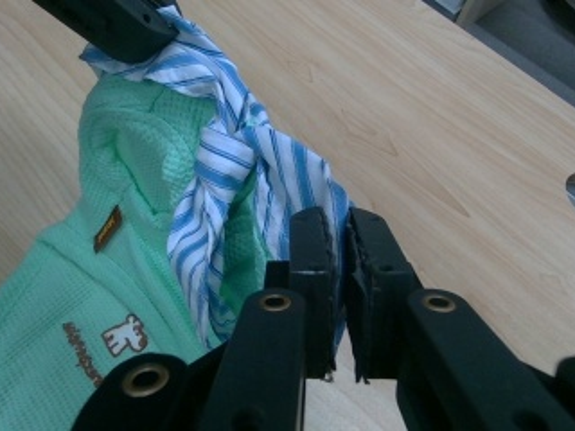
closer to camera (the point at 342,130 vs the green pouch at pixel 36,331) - The green pouch at pixel 36,331.
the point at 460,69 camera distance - 36cm.
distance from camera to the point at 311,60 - 34cm.
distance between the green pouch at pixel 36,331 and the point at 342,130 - 24cm.
